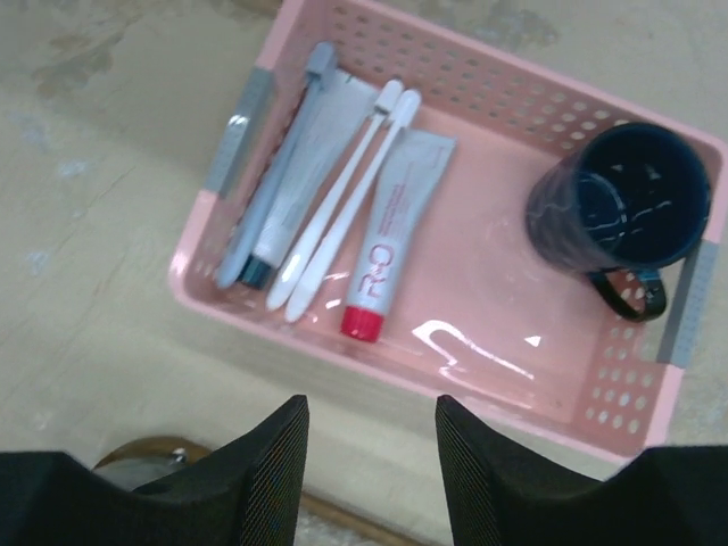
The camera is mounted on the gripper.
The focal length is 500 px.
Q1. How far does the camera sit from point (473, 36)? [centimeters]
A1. Roughly 38.9cm from the viewpoint.

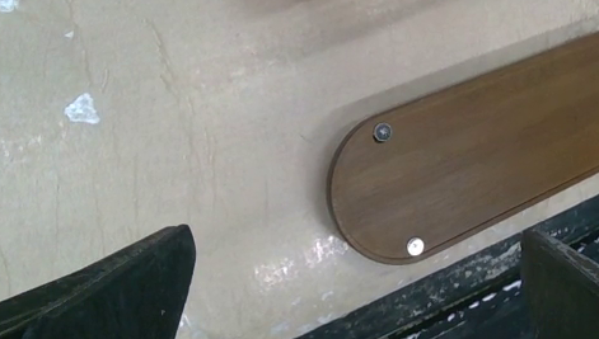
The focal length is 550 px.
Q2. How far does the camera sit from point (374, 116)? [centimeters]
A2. Roughly 34.8cm from the viewpoint.

